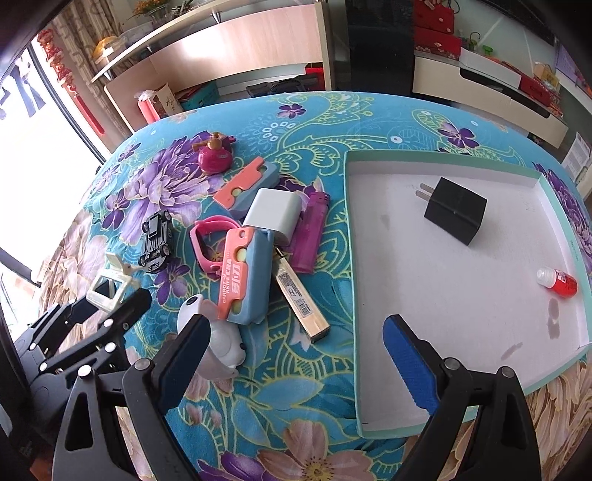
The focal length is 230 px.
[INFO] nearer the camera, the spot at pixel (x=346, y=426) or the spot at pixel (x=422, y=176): spot at pixel (x=346, y=426)
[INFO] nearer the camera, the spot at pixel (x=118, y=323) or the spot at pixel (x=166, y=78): spot at pixel (x=118, y=323)
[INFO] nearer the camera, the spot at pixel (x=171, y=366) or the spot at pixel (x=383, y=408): spot at pixel (x=171, y=366)
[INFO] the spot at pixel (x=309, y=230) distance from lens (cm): 19.4
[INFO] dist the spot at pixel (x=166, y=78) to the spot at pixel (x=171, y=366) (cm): 186.4
